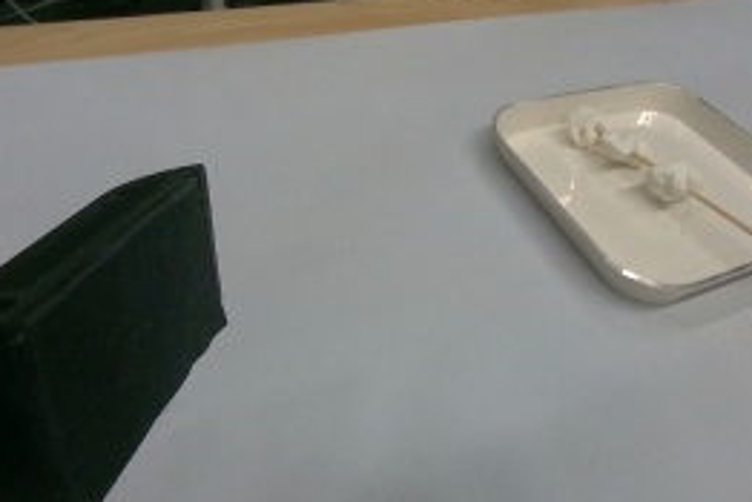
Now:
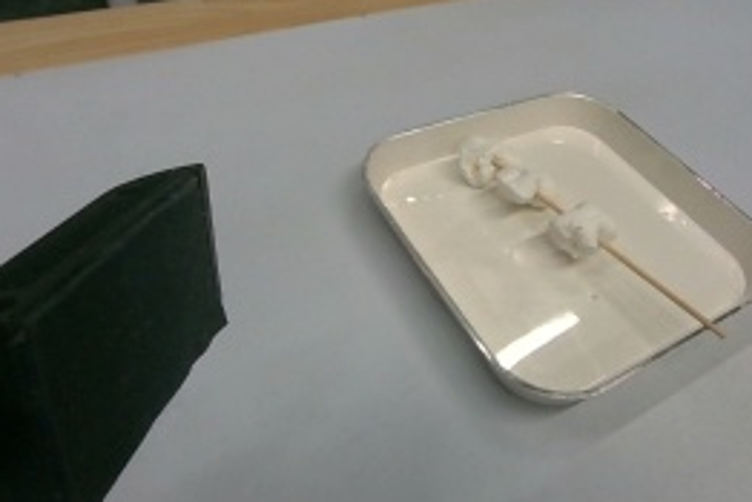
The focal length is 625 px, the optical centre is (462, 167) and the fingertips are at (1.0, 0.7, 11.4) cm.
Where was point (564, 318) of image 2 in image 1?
[659, 245]
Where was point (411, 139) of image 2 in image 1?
[529, 108]
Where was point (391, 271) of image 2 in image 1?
[517, 202]
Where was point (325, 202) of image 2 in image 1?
[460, 151]
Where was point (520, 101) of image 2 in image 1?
[617, 86]
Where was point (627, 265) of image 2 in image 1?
[712, 208]
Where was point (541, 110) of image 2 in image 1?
[633, 95]
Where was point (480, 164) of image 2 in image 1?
[586, 130]
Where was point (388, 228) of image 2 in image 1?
[512, 173]
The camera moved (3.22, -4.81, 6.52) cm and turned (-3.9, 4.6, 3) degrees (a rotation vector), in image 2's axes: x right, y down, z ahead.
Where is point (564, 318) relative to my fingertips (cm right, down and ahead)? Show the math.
Match in image 1: (659, 245)
Lens distortion: small
With the camera's turn undone = (659, 245) rotated by (3.9, -4.6, -3) degrees = (607, 192)
Shift in y = 192 - 318 = -126 px
Pixels from centre = 192 - 167 = 25 px
Depth = (focal length × move down - pixels from centre × move ahead) / shift = (625 × (-4.81) - 25 × 6.52) / (-126) = (-3006.25 - 163) / (-126) = -3169.25 / (-126) = 25.2 cm
Right of the camera = (x - centre x) × depth / focal length = (564 - 462) × 25.2 / 625 = 4.1 cm
Down from the camera = (y - centre y) × depth / focal length = (318 - 167) × 25.2 / 625 = 6.1 cm
From the fingertips = (right, down, depth) - fingertips = (4.1, 6.1, 25.2) - (1.0, 0.7, 11.4) = (3.1, 5.4, 13.8) cm
Is that point where the fingertips would close? no
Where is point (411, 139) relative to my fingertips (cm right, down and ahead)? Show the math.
Match in image 1: (529, 108)
Lens distortion: small
With the camera's turn undone = (529, 108) rotated by (3.9, -4.6, -3) degrees = (475, 63)
Shift in y = 63 - 139 = -76 px
Pixels from centre = 63 - 167 = -104 px
Depth = (focal length × move down - pixels from centre × move ahead) / shift = (625 × (-4.81) - (-104) × 6.52) / (-76) = (-3006.25 - (-678.08)) / (-76) = -2328.17 / (-76) = 30.6 cm
Right of the camera = (x - centre x) × depth / focal length = (411 - 462) × 30.6 / 625 = -2.5 cm
Down from the camera = (y - centre y) × depth / focal length = (139 - 167) × 30.6 / 625 = -1.4 cm
From the fingertips = (right, down, depth) - fingertips = (-2.5, -1.4, 30.6) - (1.0, 0.7, 11.4) = (-3.5, -2.1, 19.2) cm
Is that point where the fingertips would close? no
